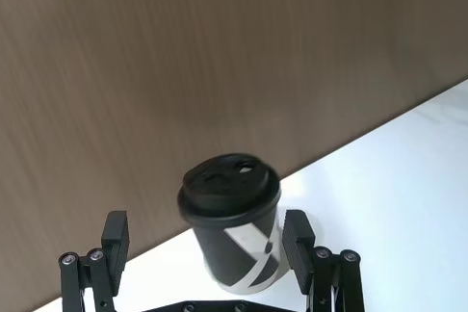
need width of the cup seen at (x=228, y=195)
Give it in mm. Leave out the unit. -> 71
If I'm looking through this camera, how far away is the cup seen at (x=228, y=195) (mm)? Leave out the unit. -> 291
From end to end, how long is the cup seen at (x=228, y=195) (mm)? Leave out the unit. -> 122
